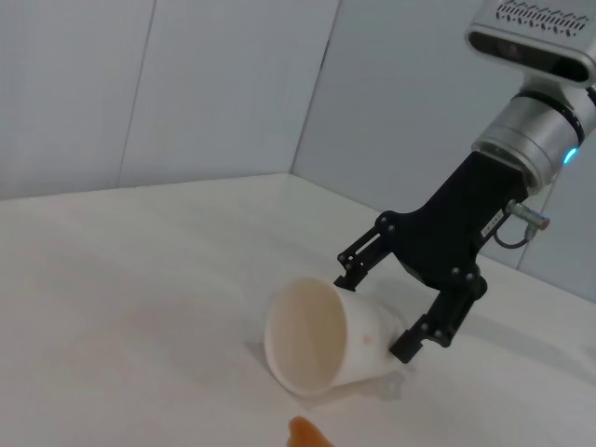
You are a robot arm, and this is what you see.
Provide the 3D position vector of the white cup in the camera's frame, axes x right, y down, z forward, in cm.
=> [2.5, 7.2, 36.4]
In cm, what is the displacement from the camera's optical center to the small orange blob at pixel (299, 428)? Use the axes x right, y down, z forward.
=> [0.4, 11.6, 32.5]
